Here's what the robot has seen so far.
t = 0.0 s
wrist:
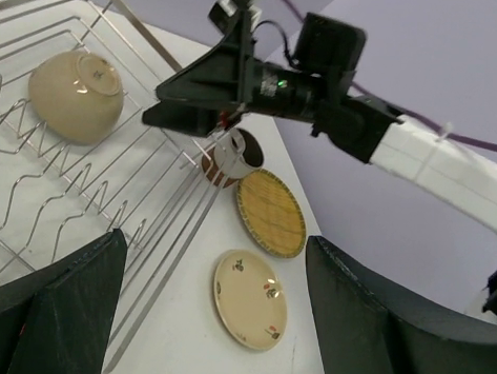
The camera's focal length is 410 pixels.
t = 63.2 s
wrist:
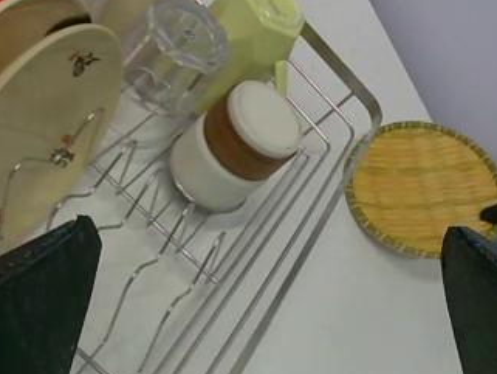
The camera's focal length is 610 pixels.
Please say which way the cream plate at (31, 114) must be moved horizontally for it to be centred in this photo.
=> right
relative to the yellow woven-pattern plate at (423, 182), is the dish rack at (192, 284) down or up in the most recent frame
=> down
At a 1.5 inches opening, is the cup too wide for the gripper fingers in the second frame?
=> yes
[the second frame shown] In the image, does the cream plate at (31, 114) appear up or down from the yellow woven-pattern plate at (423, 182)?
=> up
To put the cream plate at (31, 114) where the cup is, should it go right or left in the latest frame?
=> right
